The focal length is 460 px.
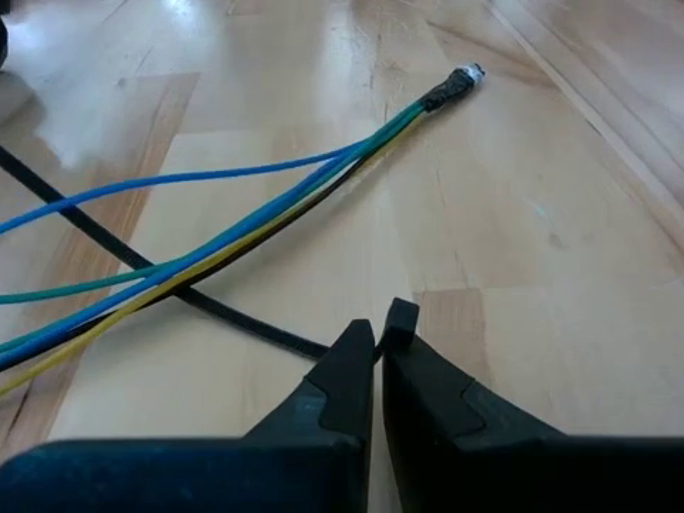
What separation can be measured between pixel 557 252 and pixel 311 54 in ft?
0.64

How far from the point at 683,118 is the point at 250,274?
20.1 centimetres

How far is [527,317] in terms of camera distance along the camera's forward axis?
138 millimetres

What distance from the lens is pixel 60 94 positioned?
0.26 m

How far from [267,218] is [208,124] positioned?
0.09 metres

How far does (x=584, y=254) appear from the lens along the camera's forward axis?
0.499 ft

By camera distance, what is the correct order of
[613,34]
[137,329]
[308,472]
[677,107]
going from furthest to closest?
[613,34] > [677,107] > [137,329] > [308,472]

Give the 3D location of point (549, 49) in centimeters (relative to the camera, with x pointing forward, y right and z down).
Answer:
(26.7, 11.9, -11.9)

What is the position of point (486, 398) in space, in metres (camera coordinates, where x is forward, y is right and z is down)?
(0.068, 0.021, 0.021)

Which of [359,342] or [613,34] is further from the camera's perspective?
[613,34]

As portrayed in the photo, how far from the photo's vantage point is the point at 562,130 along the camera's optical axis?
0.670 feet

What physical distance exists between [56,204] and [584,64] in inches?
10.52

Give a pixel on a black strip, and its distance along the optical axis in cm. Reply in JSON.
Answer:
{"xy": [289, 341], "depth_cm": 13.2}

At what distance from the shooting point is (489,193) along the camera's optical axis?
0.18m

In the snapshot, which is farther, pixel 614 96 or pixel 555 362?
pixel 614 96

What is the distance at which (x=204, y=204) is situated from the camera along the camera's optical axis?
17.8 cm

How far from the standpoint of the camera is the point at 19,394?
0.426 ft

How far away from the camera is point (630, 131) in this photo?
0.20 meters
